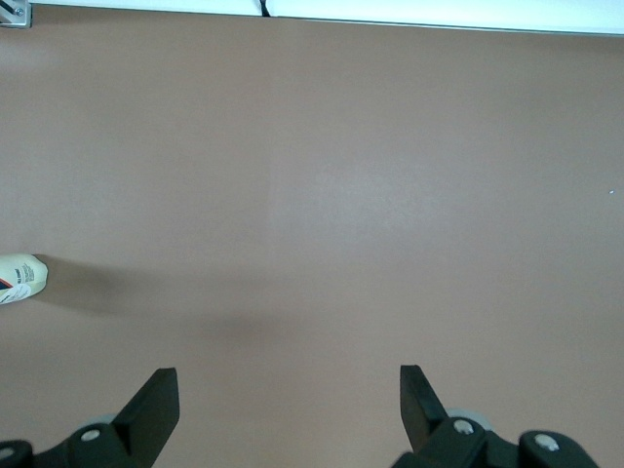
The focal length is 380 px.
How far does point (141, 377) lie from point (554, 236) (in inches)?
29.06

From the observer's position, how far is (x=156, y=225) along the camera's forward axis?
0.62 metres

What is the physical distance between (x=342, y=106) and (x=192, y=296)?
0.40 m

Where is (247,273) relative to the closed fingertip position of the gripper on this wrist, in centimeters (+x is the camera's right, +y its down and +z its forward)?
(-10.1, 0.3, 46.5)

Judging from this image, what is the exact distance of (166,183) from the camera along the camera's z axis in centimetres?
62.4

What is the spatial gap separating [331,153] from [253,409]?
0.45 m

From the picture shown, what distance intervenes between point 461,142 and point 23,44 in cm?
74.4

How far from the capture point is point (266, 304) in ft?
2.07

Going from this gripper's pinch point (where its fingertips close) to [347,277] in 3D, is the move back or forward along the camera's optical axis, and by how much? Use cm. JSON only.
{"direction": "forward", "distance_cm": 47.0}

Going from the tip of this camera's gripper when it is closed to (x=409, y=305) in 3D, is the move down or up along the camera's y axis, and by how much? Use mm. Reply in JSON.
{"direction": "down", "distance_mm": 59}

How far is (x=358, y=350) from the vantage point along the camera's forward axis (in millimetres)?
635

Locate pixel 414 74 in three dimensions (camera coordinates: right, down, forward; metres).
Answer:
(0.170, -0.272, 0.634)

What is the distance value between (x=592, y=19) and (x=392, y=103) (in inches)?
13.59

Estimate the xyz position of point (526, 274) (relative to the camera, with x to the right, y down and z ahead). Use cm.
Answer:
(36.4, 6.7, 64.2)

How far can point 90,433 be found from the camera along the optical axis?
10.3 cm

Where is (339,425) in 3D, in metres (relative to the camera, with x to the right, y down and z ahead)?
(0.043, 0.321, 0.635)

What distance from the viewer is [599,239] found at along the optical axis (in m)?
0.64

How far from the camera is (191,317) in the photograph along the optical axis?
0.63 meters

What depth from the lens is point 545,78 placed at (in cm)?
64.0

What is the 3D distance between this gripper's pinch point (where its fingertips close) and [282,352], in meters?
0.49

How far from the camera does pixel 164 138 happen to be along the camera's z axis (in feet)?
2.05

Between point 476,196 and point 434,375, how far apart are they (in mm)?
313
